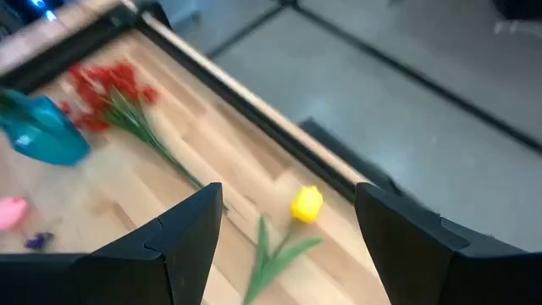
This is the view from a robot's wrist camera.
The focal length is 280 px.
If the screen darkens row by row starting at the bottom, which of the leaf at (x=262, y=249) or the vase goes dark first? the leaf
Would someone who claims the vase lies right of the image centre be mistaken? yes
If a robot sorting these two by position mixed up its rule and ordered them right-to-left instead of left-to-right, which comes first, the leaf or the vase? the leaf
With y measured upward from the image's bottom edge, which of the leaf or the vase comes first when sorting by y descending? the vase
